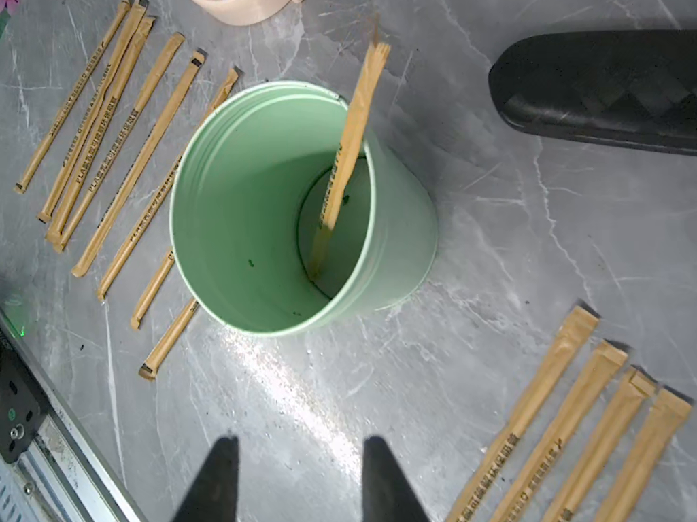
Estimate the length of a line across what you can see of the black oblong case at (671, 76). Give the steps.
Physical size ≈ 6.2 cm
Endpoints: (670, 152), (673, 30)
Size in the image = √((673 − 670)² + (152 − 30)²) = 122 px
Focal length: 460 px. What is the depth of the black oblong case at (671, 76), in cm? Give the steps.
Distance = focal length × physical size ÷ size in the image = 460 × 6.2 ÷ 122 = 23.4 cm
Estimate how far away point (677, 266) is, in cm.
26.0
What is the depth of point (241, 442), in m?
0.359
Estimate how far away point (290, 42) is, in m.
0.387
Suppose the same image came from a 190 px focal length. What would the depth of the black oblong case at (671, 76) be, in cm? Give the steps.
Distance = focal length × physical size ÷ size in the image = 190 × 6.2 ÷ 122 = 9.7 cm
